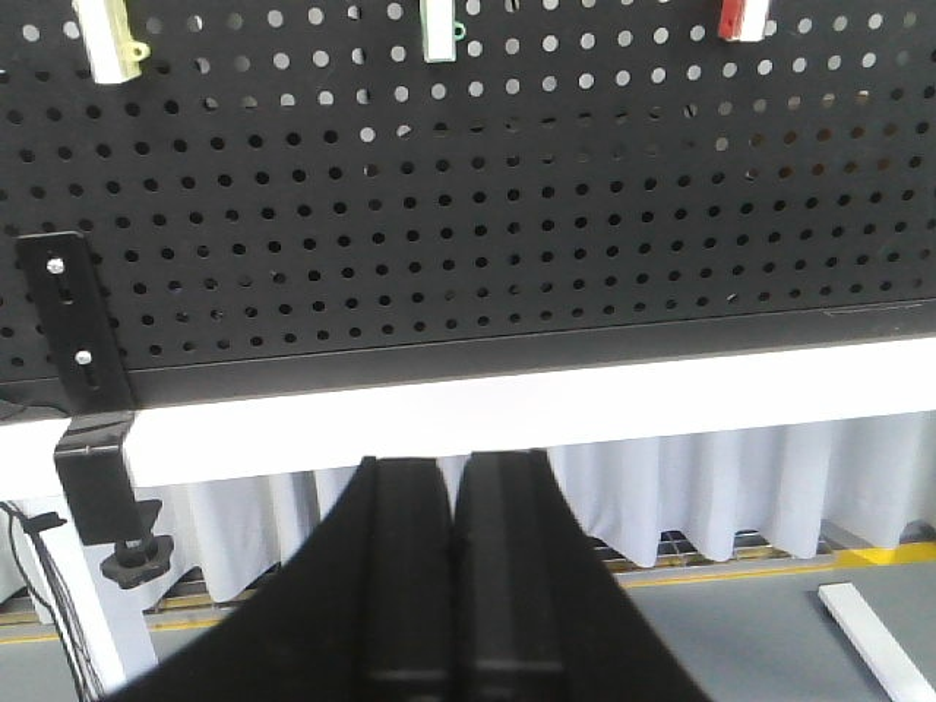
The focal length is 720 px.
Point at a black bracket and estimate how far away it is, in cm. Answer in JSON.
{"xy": [56, 263], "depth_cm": 32.3}
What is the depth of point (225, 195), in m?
0.319
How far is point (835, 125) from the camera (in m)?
0.333
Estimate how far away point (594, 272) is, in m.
0.352
